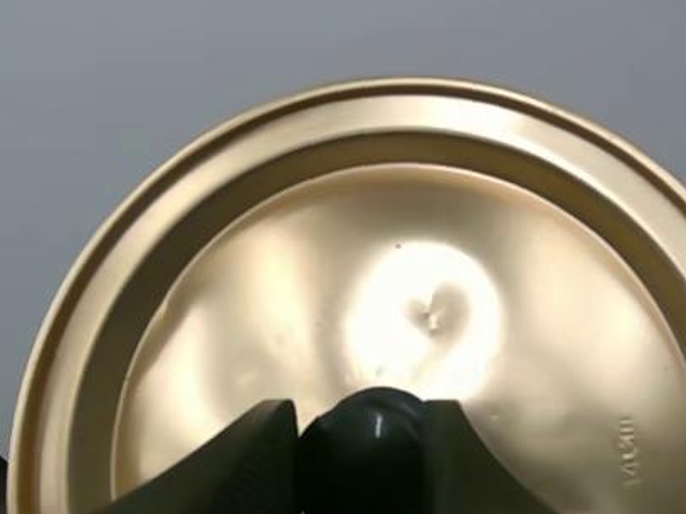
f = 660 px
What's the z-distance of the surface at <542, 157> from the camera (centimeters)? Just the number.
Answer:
13.6
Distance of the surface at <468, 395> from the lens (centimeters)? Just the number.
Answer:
13.8
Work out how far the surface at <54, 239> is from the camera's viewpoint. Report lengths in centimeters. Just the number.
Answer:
33.8
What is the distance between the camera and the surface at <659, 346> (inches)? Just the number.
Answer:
5.1
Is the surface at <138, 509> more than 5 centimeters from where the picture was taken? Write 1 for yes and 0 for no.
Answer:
1
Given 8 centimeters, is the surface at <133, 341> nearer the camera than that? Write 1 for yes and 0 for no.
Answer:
0
